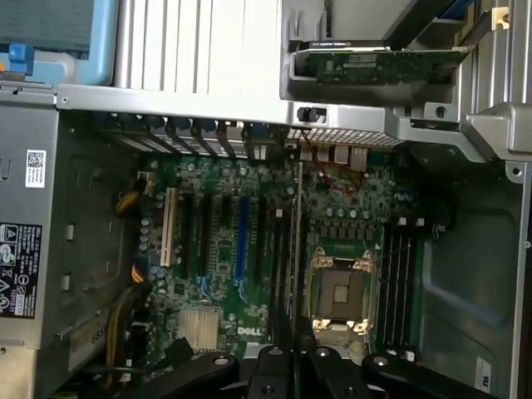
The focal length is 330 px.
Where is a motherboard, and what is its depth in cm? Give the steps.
Location: (209, 253)
Edges: (136, 258), (396, 256)
Size in the image = sqrt((396 - 136)**2 + (258 - 256)**2) = 260 px
Real size ~ 29.4 cm
Depth = focal length * real size / size in the image = 330 * 29.4 / 260 = 37.3 cm
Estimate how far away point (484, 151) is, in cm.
23.4
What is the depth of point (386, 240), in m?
0.372
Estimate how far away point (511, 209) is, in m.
0.239
